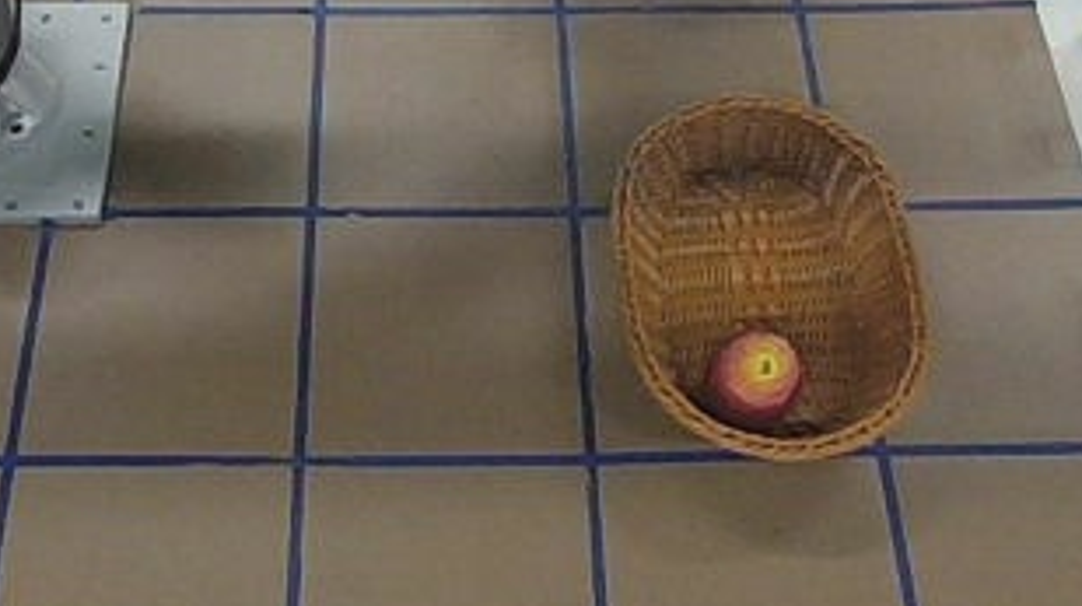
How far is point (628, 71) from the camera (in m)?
1.258
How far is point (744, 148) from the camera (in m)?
1.183
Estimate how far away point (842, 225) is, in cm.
114.0
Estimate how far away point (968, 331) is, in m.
1.115
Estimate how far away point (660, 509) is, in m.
1.038
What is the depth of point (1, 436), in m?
1.072
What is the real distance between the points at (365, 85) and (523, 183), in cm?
18.8
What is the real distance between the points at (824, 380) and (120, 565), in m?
0.591
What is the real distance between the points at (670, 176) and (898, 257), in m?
0.209
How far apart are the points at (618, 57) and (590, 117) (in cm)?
7.9
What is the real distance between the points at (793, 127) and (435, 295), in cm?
35.5
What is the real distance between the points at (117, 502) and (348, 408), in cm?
20.2
